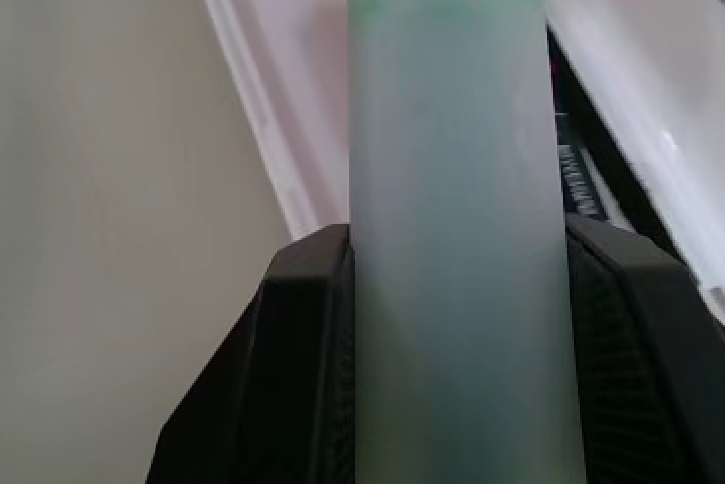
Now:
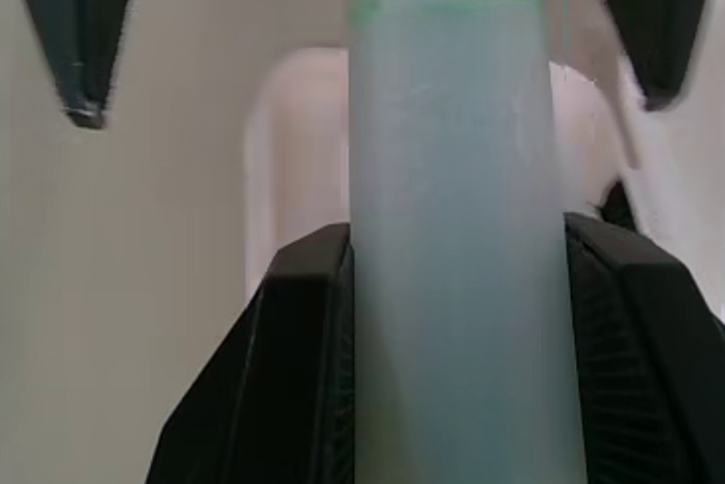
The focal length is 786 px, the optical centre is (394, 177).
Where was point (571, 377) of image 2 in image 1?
on the gripper
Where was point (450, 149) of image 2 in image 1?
moved
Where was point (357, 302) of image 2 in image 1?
on the gripper
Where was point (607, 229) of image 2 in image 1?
on the gripper
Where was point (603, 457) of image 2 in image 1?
on the gripper
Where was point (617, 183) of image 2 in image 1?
out of view
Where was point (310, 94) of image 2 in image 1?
out of view
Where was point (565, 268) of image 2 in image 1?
on the gripper
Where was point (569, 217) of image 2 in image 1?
on the gripper
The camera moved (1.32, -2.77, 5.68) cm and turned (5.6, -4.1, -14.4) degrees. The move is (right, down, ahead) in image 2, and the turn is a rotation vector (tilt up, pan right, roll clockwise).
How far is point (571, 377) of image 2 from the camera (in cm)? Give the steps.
Match in image 1: it moves with the camera, so can't triangulate
Estimated depth ≈ 8.1 cm
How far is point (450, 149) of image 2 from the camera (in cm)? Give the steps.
Match in image 1: it moved, so can't triangulate
Estimated depth ≈ 8.7 cm
